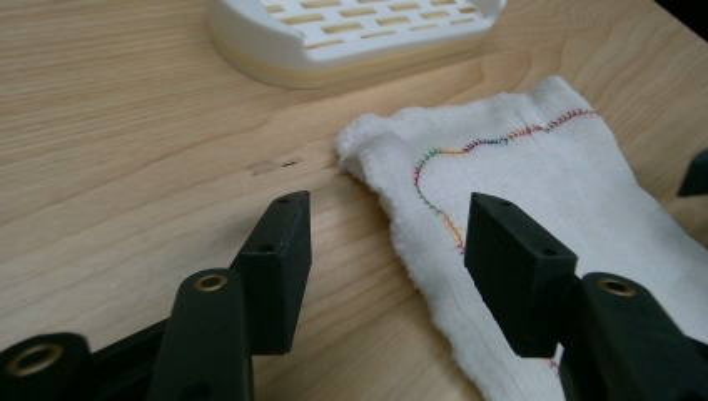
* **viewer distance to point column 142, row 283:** 0.10 m
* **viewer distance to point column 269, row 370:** 0.10 m
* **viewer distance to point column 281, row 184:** 0.13 m
